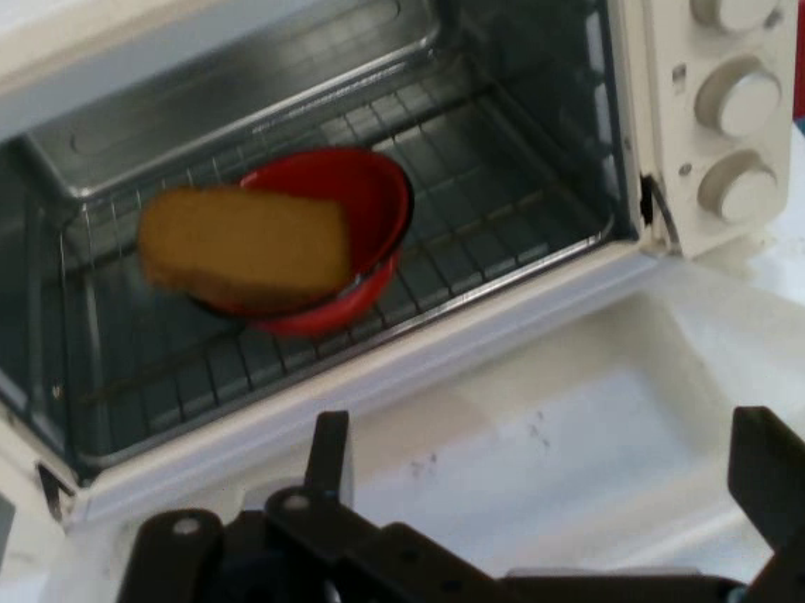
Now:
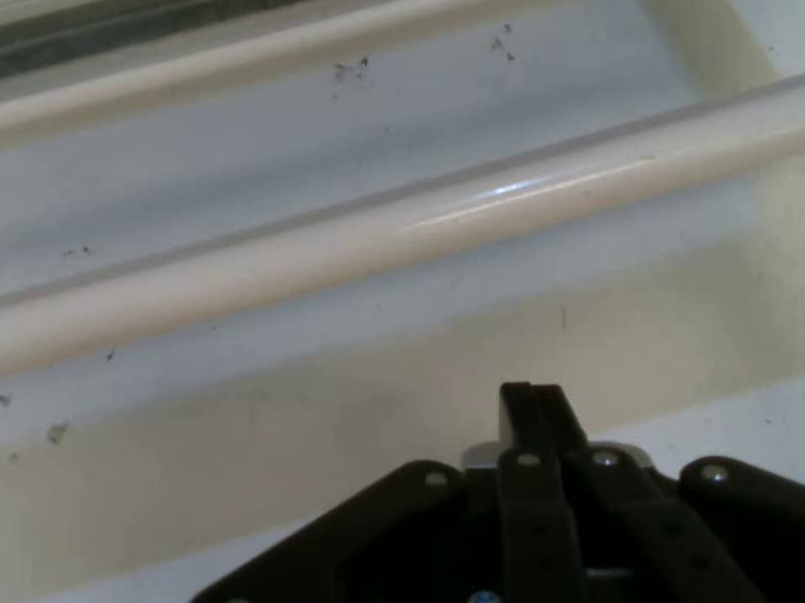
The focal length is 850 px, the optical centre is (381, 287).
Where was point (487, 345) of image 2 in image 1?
out of view
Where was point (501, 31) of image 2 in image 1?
[535, 421]
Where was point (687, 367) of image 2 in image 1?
out of view
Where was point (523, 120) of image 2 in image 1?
[566, 507]
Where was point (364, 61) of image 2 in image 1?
[433, 460]
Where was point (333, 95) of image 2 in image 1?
[413, 496]
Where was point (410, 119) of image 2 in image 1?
[477, 514]
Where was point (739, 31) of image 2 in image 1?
[723, 403]
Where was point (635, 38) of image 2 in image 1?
[641, 418]
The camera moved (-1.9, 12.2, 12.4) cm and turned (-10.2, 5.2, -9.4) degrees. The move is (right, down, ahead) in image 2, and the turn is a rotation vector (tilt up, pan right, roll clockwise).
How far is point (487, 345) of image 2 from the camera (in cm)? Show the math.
In image 1: out of view, so can't triangulate
Depth by eye ~ 31.2 cm
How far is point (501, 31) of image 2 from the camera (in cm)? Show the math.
In image 1: (535, 421)
Lens distortion: small
Corrected for the turn = (535, 421) rotated by (10.2, -5.2, 9.4) degrees = (444, 285)
Disparity in y = 285 - 31 = 254 px
Pixels from centre = 285 - 287 = -2 px
Depth = (focal length * move down - pixels from centre * move ahead) / disparity = (850 * 12.2 - (-2) * 12.4) / 254 = (10370 - (-24.8)) / 254 = 10394.8 / 254 = 40.9 cm
